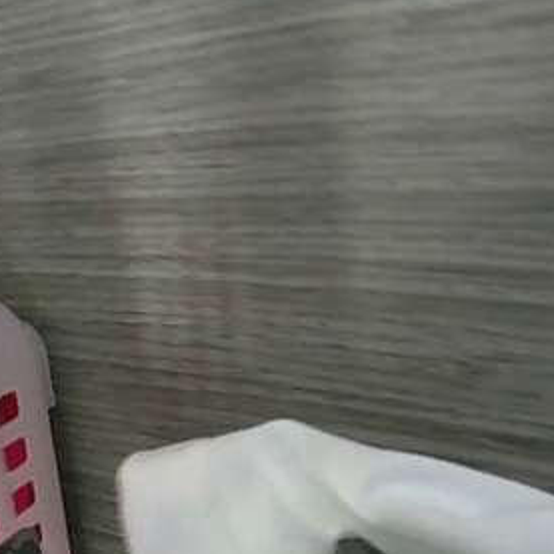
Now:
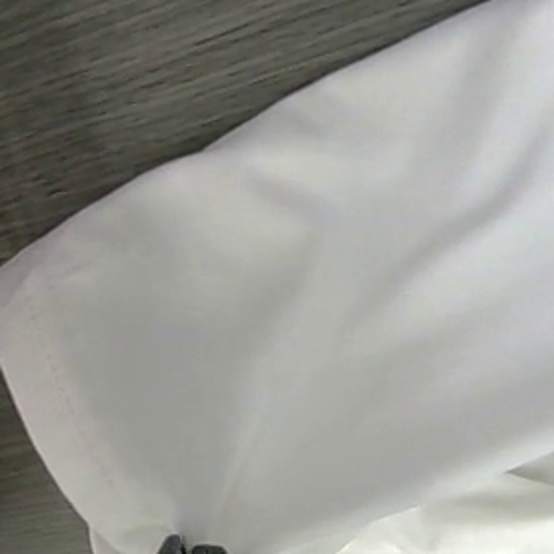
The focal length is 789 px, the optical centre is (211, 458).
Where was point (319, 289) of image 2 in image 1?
out of view
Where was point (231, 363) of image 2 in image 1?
out of view
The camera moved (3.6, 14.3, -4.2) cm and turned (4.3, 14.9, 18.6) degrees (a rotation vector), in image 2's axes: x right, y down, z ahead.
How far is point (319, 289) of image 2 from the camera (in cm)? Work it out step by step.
Same point in image 1: out of view, so can't triangulate
Estimated depth ≈ 20.1 cm
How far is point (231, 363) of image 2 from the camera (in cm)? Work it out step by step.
Same point in image 1: out of view, so can't triangulate
Estimated depth ≈ 21.2 cm
